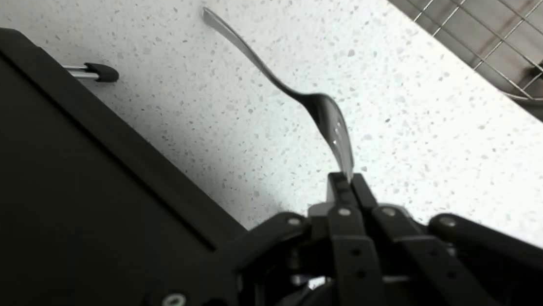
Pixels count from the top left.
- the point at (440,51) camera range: 21.3 cm.
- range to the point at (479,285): 8.1 cm.
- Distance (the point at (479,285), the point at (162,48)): 26.1 cm.
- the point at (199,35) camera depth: 26.5 cm.
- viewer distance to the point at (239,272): 9.5 cm.
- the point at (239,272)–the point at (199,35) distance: 21.1 cm.
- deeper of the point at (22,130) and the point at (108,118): The point at (108,118).
